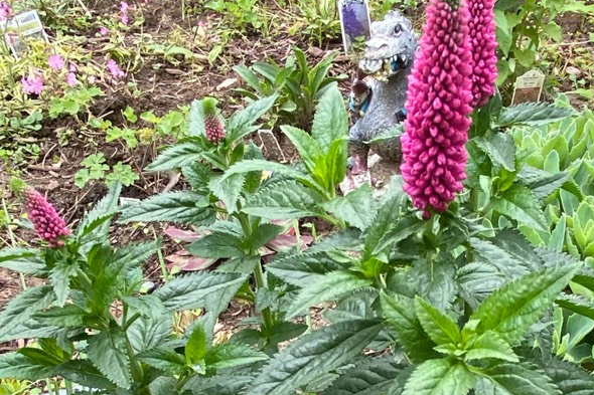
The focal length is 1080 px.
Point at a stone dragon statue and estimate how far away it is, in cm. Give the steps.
Pixel: (382, 89)
Edge pixels: (363, 172), (396, 11)
Size in the image = √((396 - 363)² + (172 - 11)²) = 164 px
Real size ≈ 19.8 cm
Depth = focal length · real size / size in the image = 1080 · 19.8 / 164 = 130.4 cm
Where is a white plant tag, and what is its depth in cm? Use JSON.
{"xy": [353, 17], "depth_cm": 142.9}
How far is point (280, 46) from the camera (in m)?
1.650
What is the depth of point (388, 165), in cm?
131.3
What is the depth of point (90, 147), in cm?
142.8
